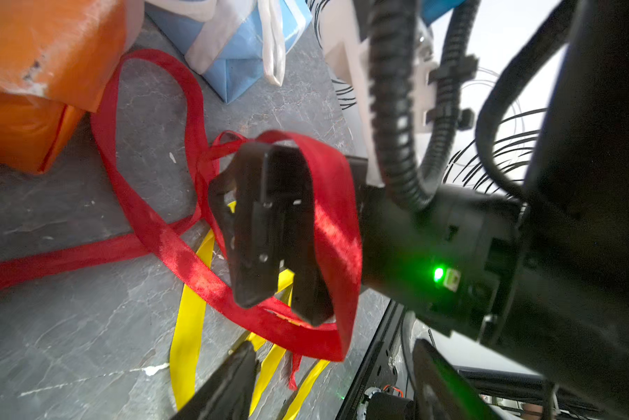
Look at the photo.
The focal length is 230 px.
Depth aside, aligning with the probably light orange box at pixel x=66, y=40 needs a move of 11.5 cm left and 10.5 cm up.
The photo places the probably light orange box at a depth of 10.1 cm.
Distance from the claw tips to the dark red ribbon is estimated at 15.5 cm.
